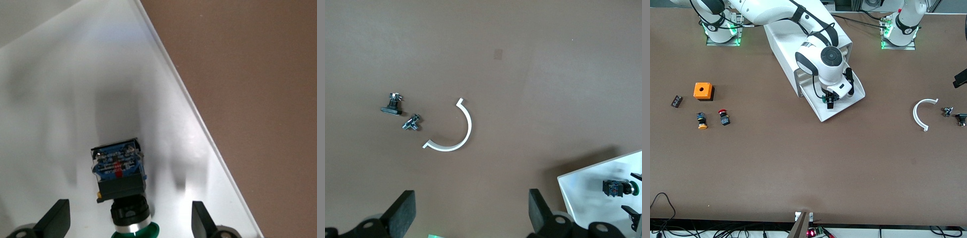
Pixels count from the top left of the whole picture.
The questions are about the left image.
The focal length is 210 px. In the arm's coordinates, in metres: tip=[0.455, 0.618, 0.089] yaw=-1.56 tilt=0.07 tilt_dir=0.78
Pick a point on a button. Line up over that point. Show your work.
Button: at (124, 185)
Spot straight below the gripper: (132, 205)
Offset right in the image: about -0.005 m
Offset up in the image: about 0.021 m
Image right, in the arm's axes = (cos(yaw), sin(yaw)) = (cos(-1.56), sin(-1.56)) = (0.011, -1.000)
Image up, in the arm's axes = (-sin(yaw), cos(yaw)) = (1.000, 0.011)
Move = offset right * image right + offset up * image up = -0.005 * (0.011, -1.000) + 0.021 * (1.000, 0.011) = (0.021, 0.005) m
Target = tip + move = (0.455, 0.618) + (0.021, 0.005) = (0.476, 0.623) m
Length of the move = sqrt(0.021^2 + 0.005^2) = 0.022 m
Lined up before moving (within 0.02 m)? 0.022 >= 0.02, so no
